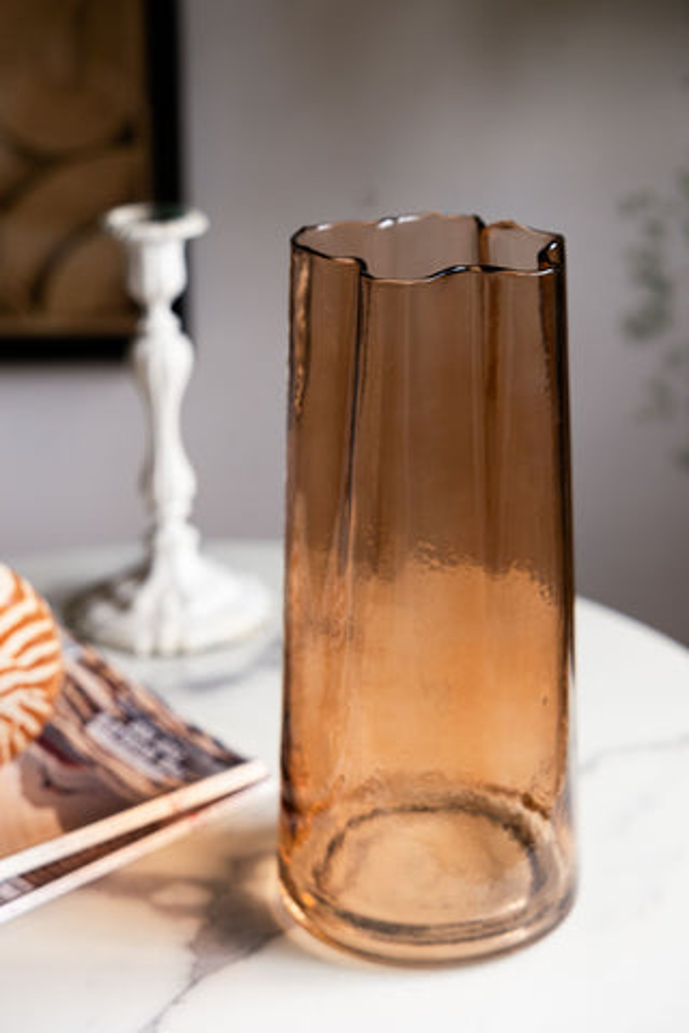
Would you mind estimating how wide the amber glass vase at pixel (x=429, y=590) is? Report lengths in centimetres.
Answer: The amber glass vase at pixel (x=429, y=590) has a width of 9.7 cm.
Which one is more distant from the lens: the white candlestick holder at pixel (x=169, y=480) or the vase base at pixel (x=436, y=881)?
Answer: Of the white candlestick holder at pixel (x=169, y=480) and the vase base at pixel (x=436, y=881), the one with the larger depth is the white candlestick holder.
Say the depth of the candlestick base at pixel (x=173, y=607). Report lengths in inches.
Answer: The distance from the camera to the candlestick base at pixel (x=173, y=607) is 39.3 in.
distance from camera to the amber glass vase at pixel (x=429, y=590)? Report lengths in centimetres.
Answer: From the viewpoint of this photo, the amber glass vase at pixel (x=429, y=590) is 65.6 cm away.
